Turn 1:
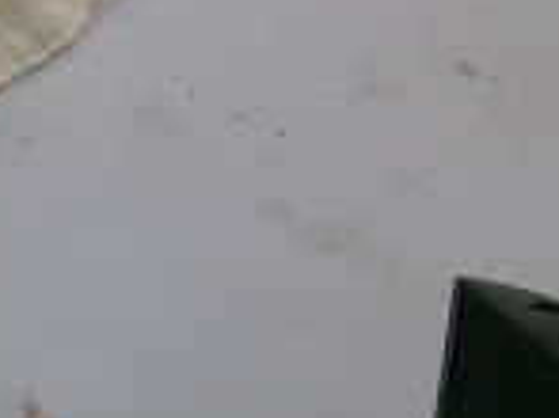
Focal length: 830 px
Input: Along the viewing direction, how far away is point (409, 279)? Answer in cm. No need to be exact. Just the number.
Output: 22
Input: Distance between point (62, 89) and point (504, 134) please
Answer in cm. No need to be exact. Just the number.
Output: 14
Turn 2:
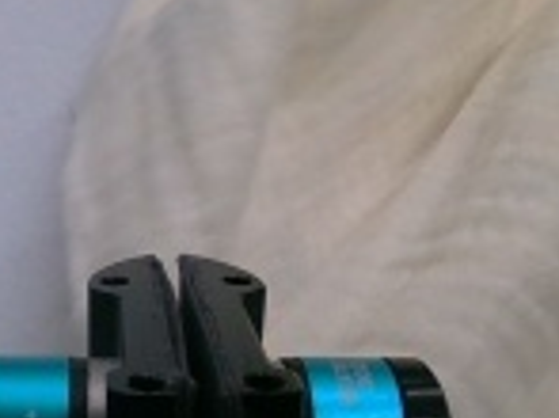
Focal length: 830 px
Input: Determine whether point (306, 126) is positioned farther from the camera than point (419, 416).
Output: yes
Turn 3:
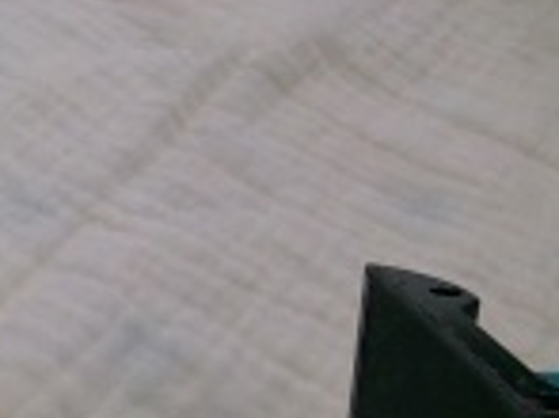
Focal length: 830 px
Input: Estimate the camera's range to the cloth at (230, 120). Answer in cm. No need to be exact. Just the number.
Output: 23
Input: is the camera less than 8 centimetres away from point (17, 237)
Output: no
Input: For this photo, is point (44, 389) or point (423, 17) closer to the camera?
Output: point (44, 389)
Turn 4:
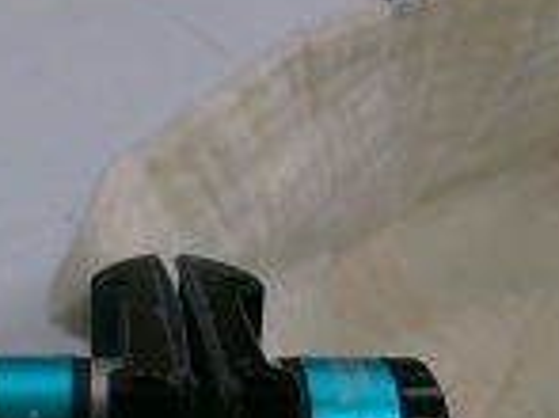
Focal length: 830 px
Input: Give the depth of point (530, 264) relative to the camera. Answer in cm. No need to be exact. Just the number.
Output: 32
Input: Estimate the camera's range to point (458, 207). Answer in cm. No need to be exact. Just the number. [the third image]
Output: 22
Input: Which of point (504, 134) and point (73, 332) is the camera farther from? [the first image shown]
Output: point (504, 134)
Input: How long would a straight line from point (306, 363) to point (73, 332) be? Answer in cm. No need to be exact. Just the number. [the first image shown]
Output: 6
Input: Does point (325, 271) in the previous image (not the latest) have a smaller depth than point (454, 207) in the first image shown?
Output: yes
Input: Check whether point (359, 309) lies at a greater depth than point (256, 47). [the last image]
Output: no
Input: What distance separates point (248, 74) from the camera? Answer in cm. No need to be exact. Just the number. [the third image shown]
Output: 24
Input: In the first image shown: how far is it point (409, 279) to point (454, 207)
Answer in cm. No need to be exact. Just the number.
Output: 3
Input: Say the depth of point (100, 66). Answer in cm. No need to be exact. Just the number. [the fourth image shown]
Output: 32
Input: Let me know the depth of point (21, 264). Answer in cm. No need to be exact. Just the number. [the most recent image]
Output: 23
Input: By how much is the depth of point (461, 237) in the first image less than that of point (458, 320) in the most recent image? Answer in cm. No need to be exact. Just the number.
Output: 5
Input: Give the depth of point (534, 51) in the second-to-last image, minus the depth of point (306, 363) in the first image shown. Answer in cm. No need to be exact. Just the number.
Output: 8
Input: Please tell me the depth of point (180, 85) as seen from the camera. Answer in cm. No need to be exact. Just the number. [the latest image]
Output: 33
